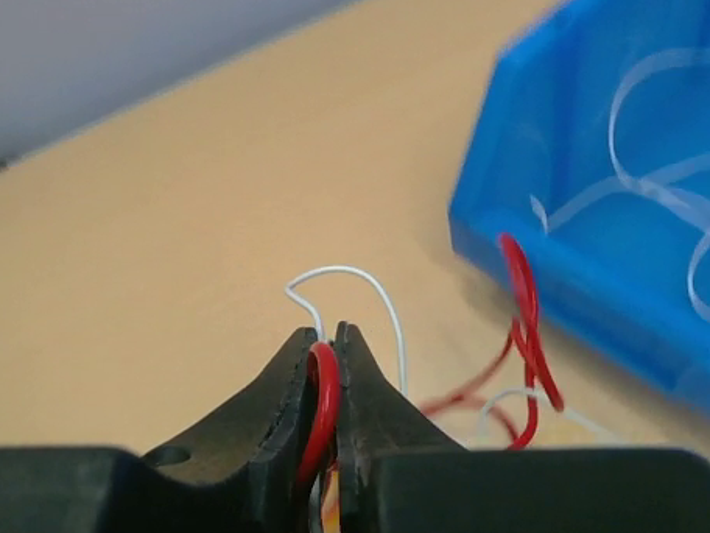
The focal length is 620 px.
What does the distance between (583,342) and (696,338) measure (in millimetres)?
49

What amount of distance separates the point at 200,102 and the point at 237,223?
0.414ft

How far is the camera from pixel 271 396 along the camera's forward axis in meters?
0.100

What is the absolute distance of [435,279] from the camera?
0.994ft

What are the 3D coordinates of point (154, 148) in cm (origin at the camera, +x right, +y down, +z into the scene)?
(-13.4, -7.8, 40.8)

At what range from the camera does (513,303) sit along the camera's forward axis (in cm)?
28.7

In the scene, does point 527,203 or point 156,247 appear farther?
point 156,247

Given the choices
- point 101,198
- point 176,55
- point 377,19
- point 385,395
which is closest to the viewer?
point 385,395

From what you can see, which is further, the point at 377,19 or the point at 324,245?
the point at 377,19

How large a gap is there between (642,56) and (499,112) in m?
0.115

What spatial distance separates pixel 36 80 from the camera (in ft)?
1.525

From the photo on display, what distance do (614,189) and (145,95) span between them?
1.246 ft

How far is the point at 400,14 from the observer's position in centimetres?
44.3

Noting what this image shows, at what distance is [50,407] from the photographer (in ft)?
0.995

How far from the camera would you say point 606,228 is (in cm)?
29.6

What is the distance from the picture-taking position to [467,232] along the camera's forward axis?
0.252m

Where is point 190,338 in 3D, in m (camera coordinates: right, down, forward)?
(-0.083, 0.037, 0.311)

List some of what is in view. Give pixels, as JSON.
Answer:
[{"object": "red cable", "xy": [323, 391]}]
